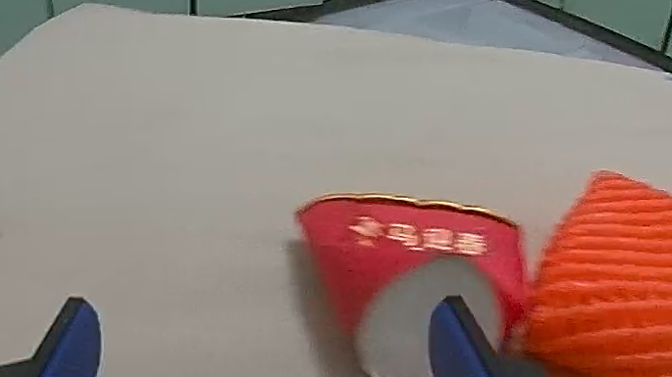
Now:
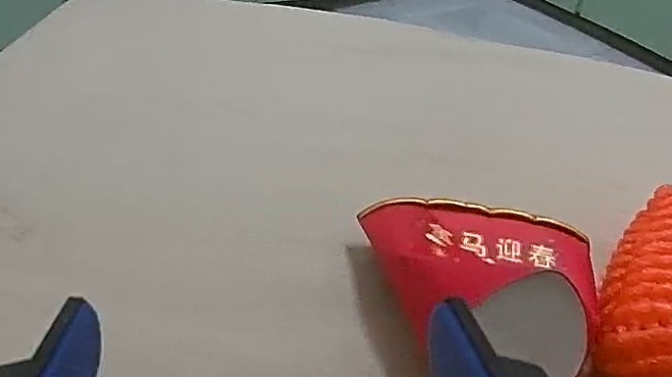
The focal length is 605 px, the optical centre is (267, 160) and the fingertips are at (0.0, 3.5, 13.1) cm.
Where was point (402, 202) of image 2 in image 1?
[336, 197]
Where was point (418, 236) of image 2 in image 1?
[345, 228]
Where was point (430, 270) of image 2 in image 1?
[359, 260]
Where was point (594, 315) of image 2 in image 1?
[519, 296]
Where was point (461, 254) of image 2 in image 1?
[389, 243]
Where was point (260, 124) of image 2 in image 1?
[216, 133]
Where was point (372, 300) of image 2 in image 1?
[311, 291]
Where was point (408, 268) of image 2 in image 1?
[338, 260]
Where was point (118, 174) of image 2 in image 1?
[83, 184]
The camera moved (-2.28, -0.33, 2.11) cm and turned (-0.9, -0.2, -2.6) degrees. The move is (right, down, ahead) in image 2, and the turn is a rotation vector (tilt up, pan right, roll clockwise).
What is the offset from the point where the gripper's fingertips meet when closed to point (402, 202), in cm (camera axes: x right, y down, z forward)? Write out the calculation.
Match in image 1: (336, 197)
Lens distortion: small
Without the rotation = (336, 197) rotated by (0.9, 0.2, 2.6) degrees = (337, 191)
Disparity in x = 337 − 402 = -65 px
Pixels from centre = 337 − 267 = 70 px
Depth = (focal length × move right − pixels from centre × move ahead) ÷ disparity = (605 × (-2.28) − 70 × 2.11) ÷ (-65) = (-1379.4 − 147.7) ÷ (-65) = -1527.1 ÷ (-65) = 23.5 cm
Right of the camera ≈ 5.4 cm
Down from the camera ≈ 1.6 cm
From the fingertips = (right, down, depth) − fingertips = (5.4, 1.6, 23.5) − (0.0, 3.5, 13.1) = (5.4, -1.9, 10.4) cm
If I closed now, would that point be between the fingertips? no
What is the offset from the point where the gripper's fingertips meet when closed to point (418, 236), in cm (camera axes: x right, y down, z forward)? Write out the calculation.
Match in image 1: (345, 228)
Lens distortion: small
Without the rotation = (345, 228) rotated by (0.9, 0.2, 2.6) degrees = (344, 222)
Disparity in x = 344 − 418 = -74 px
Pixels from centre = 344 − 267 = 77 px
Depth = (focal length × move right − pixels from centre × move ahead) ÷ disparity = (605 × (-2.28) − 77 × 2.11) ÷ (-74) = (-1379.4 − 162.47) ÷ (-74) = -1541.87 ÷ (-74) = 20.8 cm
Right of the camera = (x − centre x) × depth ÷ focal length = (418 − 267) × 20.8 ÷ 605 = 5.2 cm
Down from the camera = (y − centre y) × depth ÷ focal length = (236 − 160) × 20.8 ÷ 605 = 2.6 cm
From the fingertips = (right, down, depth) − fingertips = (5.2, 2.6, 20.8) − (0.0, 3.5, 13.1) = (5.2, -0.9, 7.7) cm
If I closed now, would that point be between the fingertips? no
